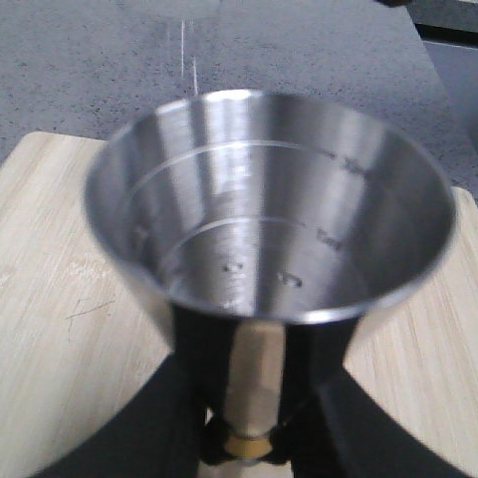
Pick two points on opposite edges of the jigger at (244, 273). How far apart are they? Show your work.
Actual span ~ 3.9 cm
Edges: (87, 216), (365, 317)
Apparent span = sqrt((365 - 87)**2 + (317 - 216)**2) = 296 px
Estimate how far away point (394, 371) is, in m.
0.215
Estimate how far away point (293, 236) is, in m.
0.103
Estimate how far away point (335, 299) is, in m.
0.103
